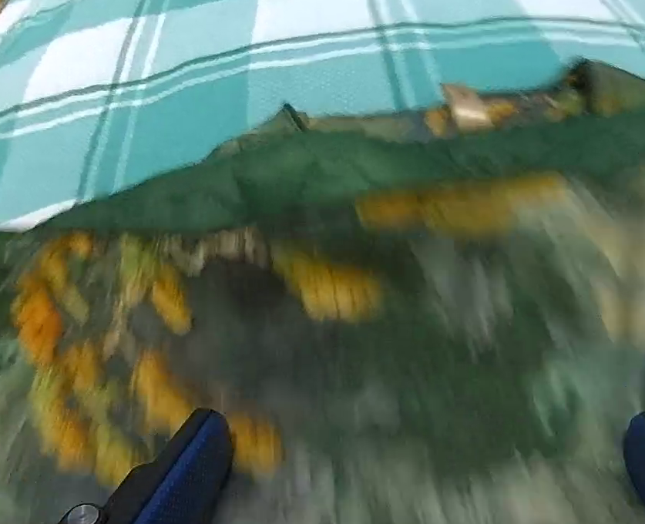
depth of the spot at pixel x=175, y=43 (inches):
11.2
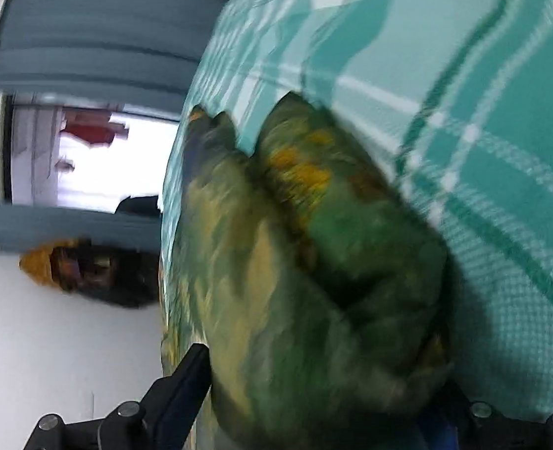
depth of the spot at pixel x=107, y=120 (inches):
115.2
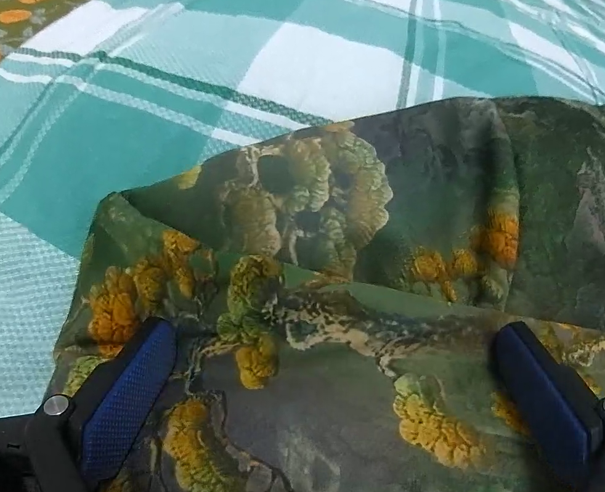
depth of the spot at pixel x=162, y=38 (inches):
7.2
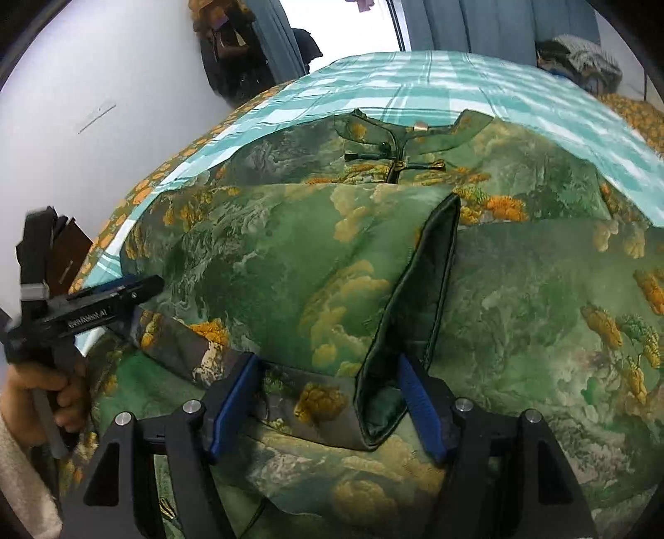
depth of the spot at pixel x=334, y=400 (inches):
3.6
